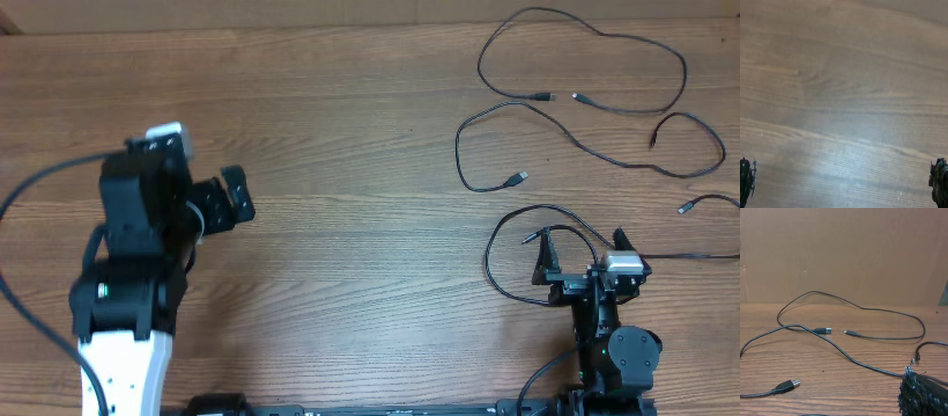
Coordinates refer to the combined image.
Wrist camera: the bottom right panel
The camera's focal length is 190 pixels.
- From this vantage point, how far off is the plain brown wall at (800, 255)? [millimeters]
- 554 millimeters
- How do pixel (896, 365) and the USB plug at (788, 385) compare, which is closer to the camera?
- the USB plug at (788, 385)
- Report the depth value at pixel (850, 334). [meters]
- 0.476 meters
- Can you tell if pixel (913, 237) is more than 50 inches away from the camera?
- no
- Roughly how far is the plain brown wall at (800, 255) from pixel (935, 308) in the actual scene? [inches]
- 19.0 inches
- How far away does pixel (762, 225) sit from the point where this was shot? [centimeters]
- 49.9 centimeters
